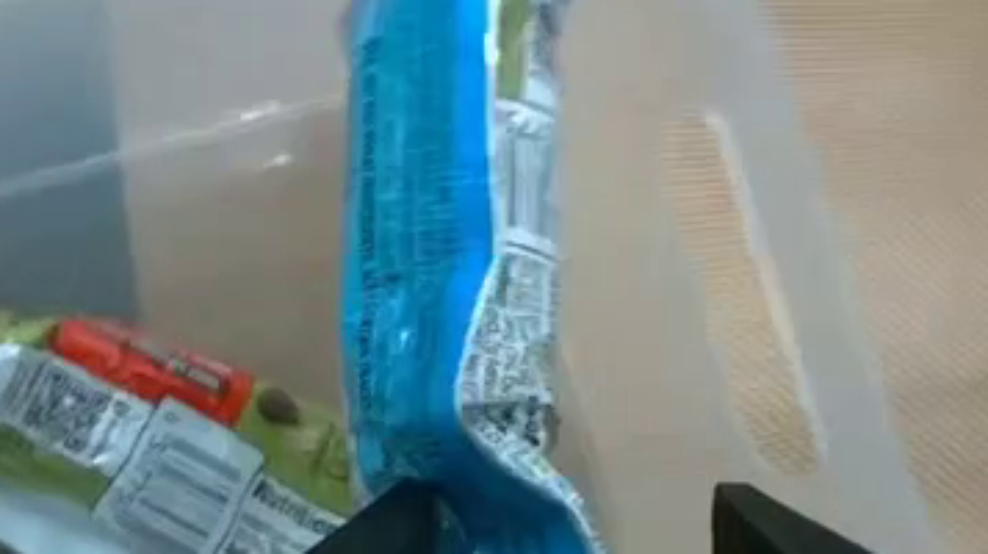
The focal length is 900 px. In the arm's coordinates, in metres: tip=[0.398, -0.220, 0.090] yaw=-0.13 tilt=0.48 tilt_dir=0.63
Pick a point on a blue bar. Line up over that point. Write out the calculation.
Blue bar: pixel (460, 383)
Spot straight below the gripper: (574, 519)
Offset right in the image ≈ -0.016 m
Offset up in the image ≈ 0.017 m
Image right, in the arm's axes = (cos(yaw), sin(yaw)) = (cos(-0.13), sin(-0.13)) = (0.992, -0.130)
Image up, in the arm's axes = (-sin(yaw), cos(yaw)) = (0.130, 0.992)
Move = offset right × image right + offset up × image up = -0.016 × (0.992, -0.130) + 0.017 × (0.130, 0.992) = (-0.014, 0.019) m
Target = tip + move = (0.398, -0.220) + (-0.014, 0.019) = (0.384, -0.201) m
Distance to move = √((-0.014)² + 0.019²) = 0.024 m
Lined up before the move (within 0.02 m)? 0.024 ≥ 0.02, so no
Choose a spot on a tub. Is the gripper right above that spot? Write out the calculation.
Tub: pixel (709, 217)
Spot straight below the gripper: (574, 519)
Offset right in the image ≈ 0.073 m
Offset up in the image ≈ 0.050 m
Image right, in the arm's axes = (cos(yaw), sin(yaw)) = (cos(-0.13), sin(-0.13)) = (0.992, -0.130)
Image up, in the arm's axes = (-sin(yaw), cos(yaw)) = (0.130, 0.992)
Move = offset right × image right + offset up × image up = 0.073 × (0.992, -0.130) + 0.050 × (0.130, 0.992) = (0.079, 0.040) m
Target = tip + move = (0.398, -0.220) + (0.079, 0.040) = (0.477, -0.180) m
Distance to move = √(0.079² + 0.040²) = 0.089 m
Lined up (within 0.02 m)? 0.089 ≥ 0.02, so no
